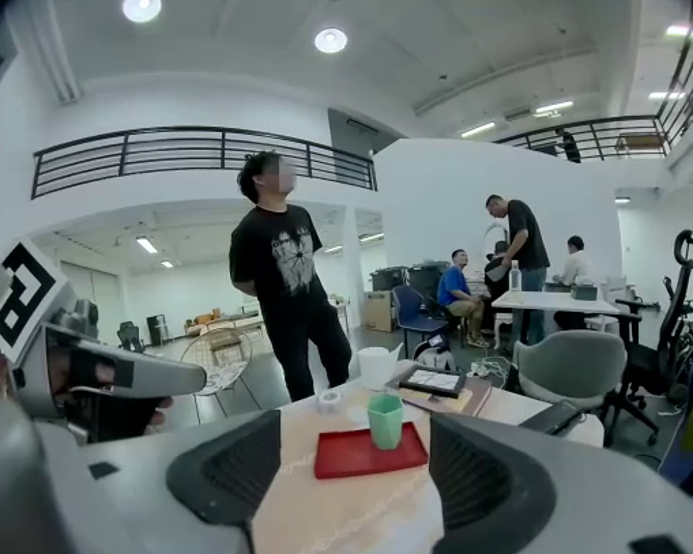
Input: What's the camera's distance to point (388, 312)?
Output: 3.08 metres
Input: Where in the image can you see any cup?
Output: (387, 419)
